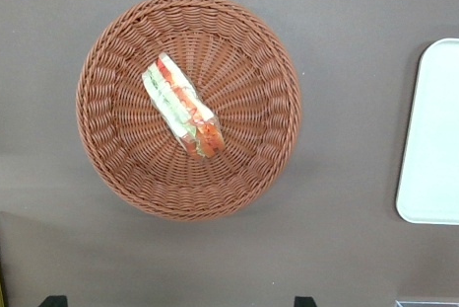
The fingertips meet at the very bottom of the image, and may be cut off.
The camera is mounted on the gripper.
The separation between the fingertips and the sandwich at [179, 106] measures 12 inches.
In the wrist camera image, the vertical offset of the round reddish-brown wicker basket at [112, 135] from the gripper's pointing line is 2 inches up.
Along where the gripper points, the separation between its tips and the round reddish-brown wicker basket at [112, 135] is 15 inches.
